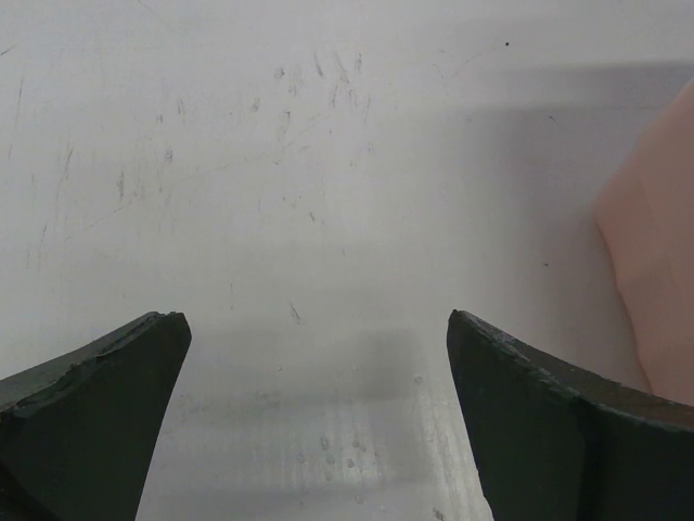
depth from camera for the spot at pixel (x=689, y=380)
171mm
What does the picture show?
It shows two dark gripper fingers open over a scuffed, pale surface, with part of a pinkish object at the right edge.
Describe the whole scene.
A pale grey-white surface fills most of the view, marked with scratches, scuffs and small dark specks. Two dark gripper fingers reach in from the lower left and lower right with nothing between them. A smooth pinkish object is partly visible at the right edge, and soft shadows fall across the surface.
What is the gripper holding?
The gripper isn't holding anything; its jaws are open and empty.
Tell me the distance from the viewpoint to the counter at pixel (x=175, y=163).
216mm
Less than 170mm from the camera: is that where the spot at pixel (x=590, y=393) is?
yes
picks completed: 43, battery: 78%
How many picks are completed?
43 picks
